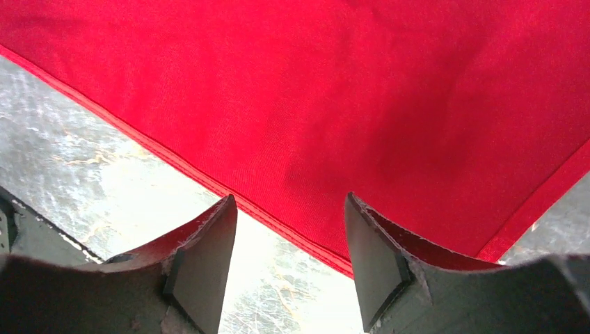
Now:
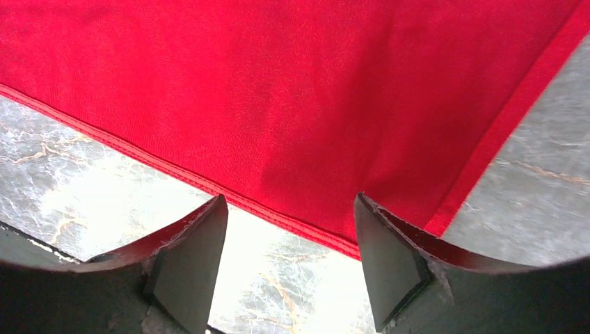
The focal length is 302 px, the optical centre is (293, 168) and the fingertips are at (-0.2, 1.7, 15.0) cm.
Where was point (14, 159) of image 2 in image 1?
[67, 160]
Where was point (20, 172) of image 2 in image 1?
[69, 172]
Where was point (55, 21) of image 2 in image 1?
[133, 40]
